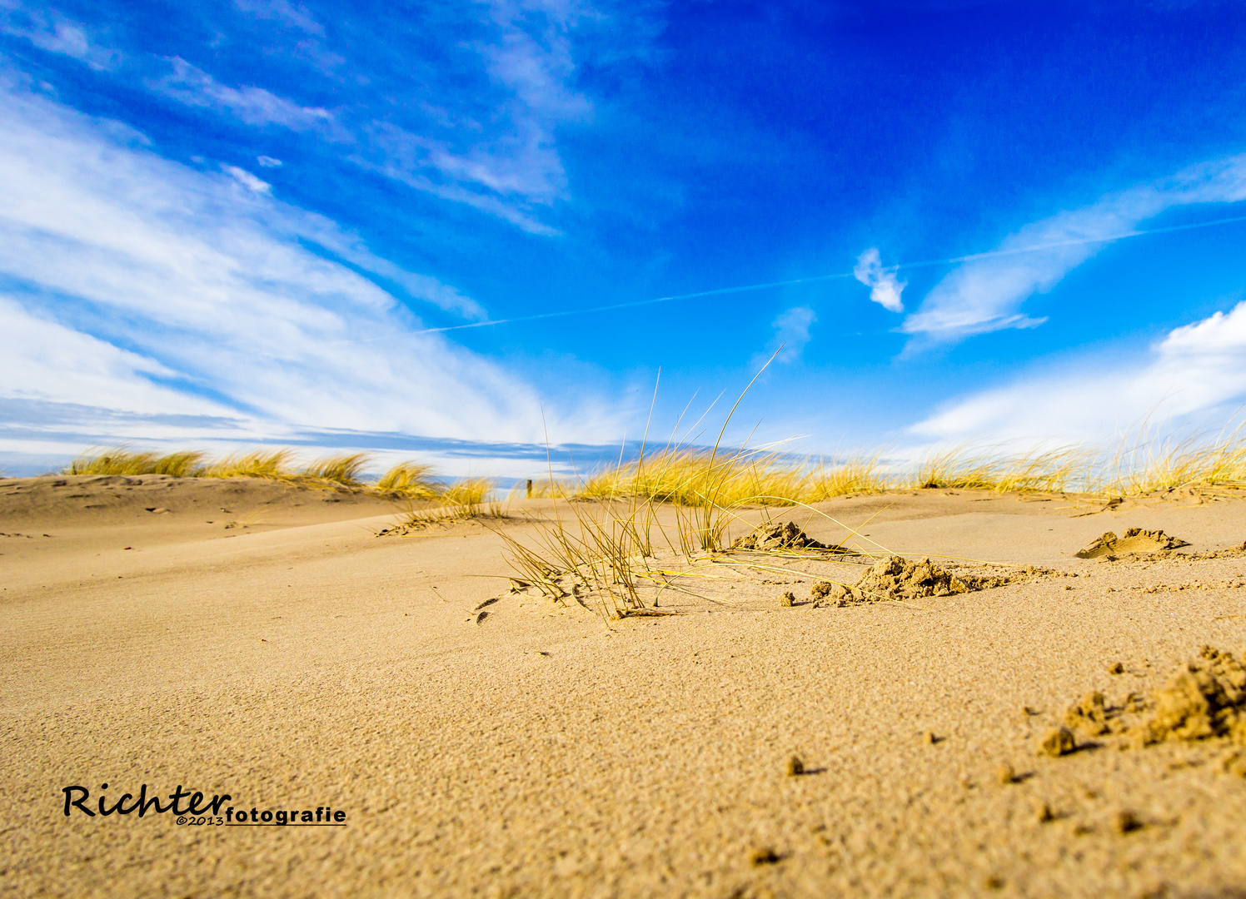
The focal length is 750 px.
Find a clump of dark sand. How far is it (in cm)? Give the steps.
Location: (904, 583)
Edge pixels: (811, 593), (1009, 578)
Apparent span = sqrt((1009 - 811)^2 + (593 - 578)^2) = 199 px
Real span: about 44.6 cm
Distance from the camera = focal length * real span / apparent span = 750 * 44.6 / 199 = 168.1 cm
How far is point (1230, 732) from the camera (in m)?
1.09
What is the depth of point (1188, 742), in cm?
109.0
